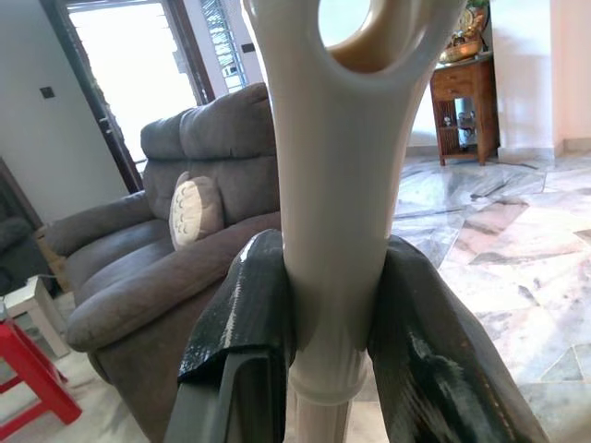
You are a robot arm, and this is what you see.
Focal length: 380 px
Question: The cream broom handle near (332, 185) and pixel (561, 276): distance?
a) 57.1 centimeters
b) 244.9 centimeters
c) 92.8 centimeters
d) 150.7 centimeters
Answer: d

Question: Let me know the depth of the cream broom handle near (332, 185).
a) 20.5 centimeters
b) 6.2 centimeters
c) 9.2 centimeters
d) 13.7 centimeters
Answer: b

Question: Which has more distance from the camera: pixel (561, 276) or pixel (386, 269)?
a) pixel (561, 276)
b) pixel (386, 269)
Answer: a

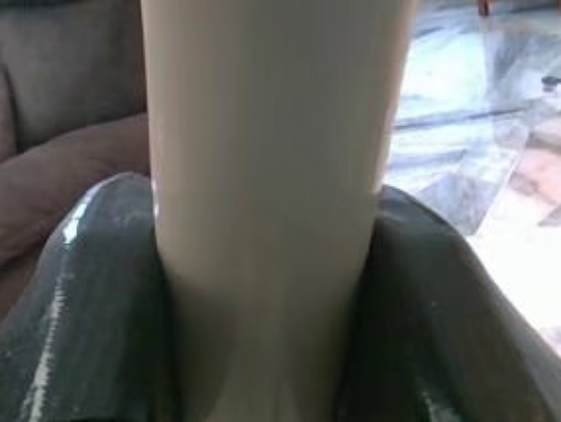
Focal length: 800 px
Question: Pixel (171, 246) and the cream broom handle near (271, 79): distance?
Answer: 2.1 centimeters

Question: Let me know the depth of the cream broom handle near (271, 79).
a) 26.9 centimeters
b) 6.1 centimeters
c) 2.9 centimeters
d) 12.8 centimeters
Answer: b

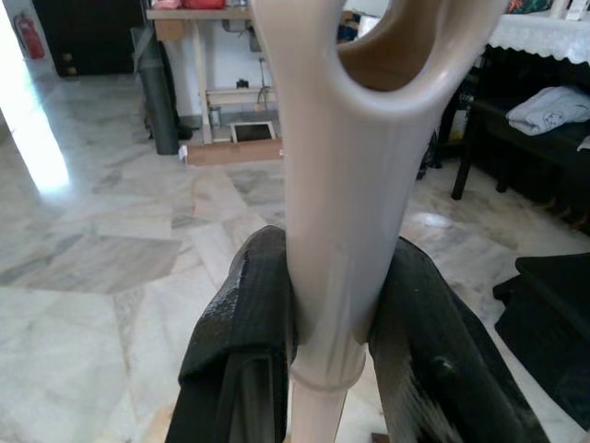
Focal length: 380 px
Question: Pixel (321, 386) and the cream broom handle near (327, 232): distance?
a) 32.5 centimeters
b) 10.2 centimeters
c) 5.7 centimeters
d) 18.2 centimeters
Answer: c

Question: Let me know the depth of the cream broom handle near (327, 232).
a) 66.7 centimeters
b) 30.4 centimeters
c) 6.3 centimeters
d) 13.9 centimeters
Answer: c

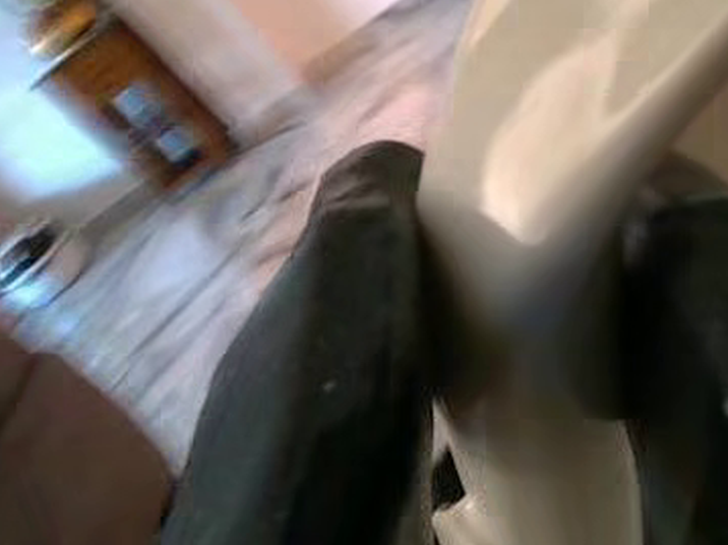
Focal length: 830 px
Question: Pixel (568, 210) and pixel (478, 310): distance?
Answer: 1.4 centimeters

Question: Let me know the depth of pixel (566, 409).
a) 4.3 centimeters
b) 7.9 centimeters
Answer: b

